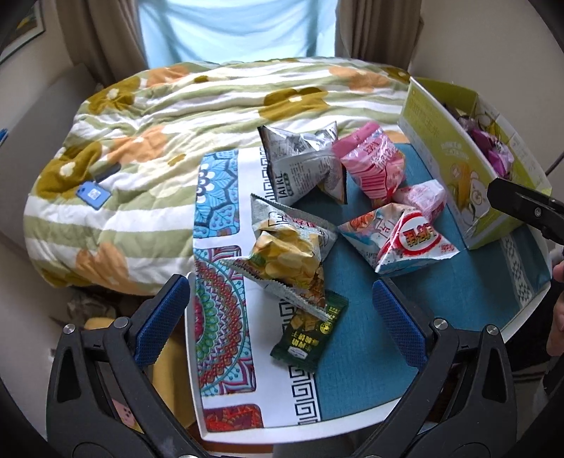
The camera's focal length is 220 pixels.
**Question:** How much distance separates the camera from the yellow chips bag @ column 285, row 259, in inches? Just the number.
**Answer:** 8

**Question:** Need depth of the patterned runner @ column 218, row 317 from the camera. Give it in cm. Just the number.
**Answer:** 24

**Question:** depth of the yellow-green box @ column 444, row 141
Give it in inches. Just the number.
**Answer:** 11

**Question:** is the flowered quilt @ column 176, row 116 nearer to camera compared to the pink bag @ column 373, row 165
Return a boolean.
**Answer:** false

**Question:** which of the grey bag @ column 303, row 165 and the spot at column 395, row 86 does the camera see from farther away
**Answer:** spot at column 395, row 86

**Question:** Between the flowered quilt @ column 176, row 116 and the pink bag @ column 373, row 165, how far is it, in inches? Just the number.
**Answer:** 34

